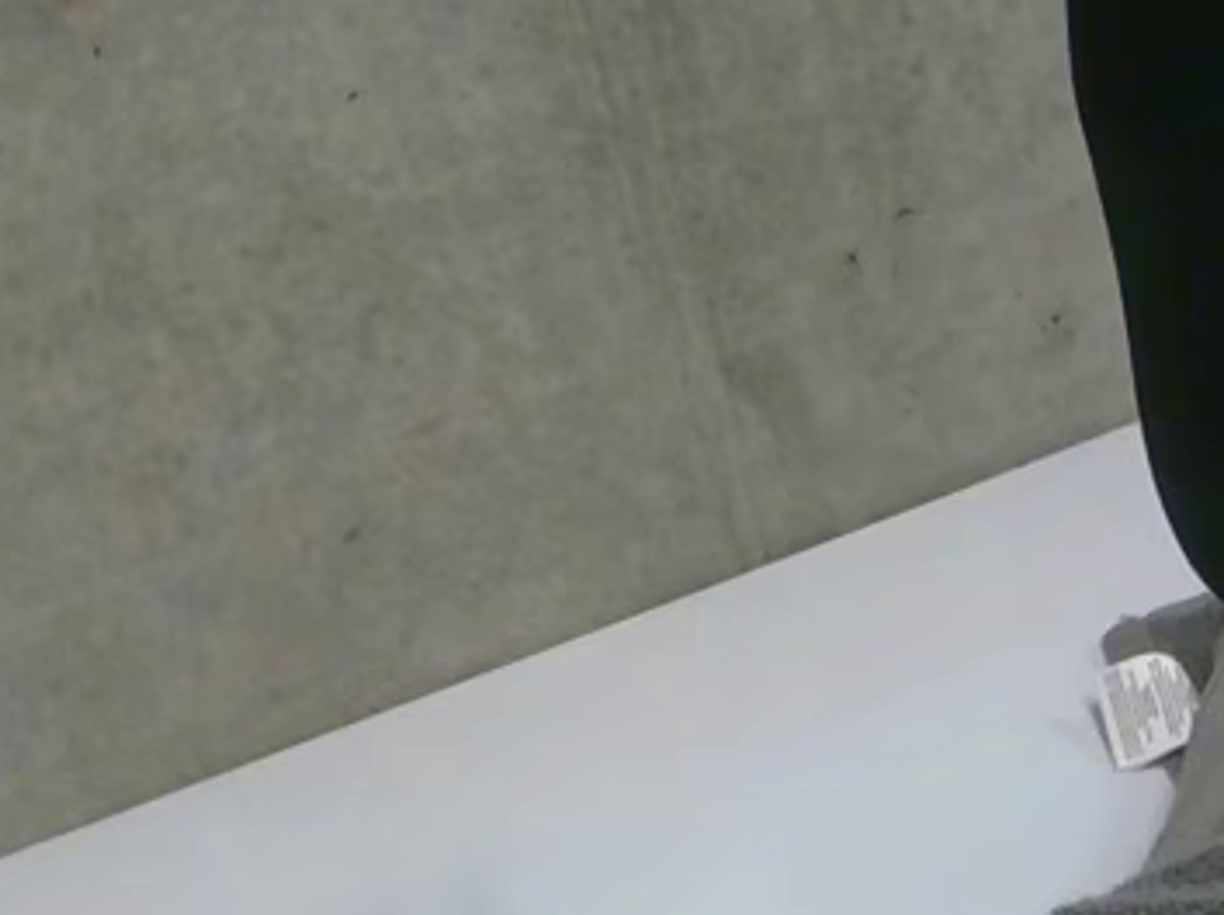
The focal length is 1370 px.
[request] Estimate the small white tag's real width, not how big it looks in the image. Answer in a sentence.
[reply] The physical width of the small white tag comes out to 0.036 m.
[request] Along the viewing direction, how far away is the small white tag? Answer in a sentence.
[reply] The range from the camera to the small white tag is 0.549 m.
